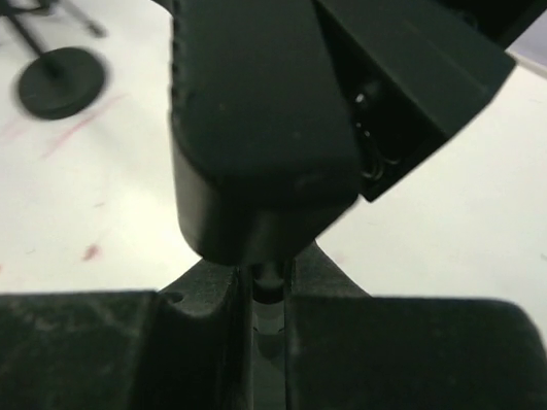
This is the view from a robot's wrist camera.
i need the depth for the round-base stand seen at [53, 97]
18 inches.
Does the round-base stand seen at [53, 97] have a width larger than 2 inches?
Yes.
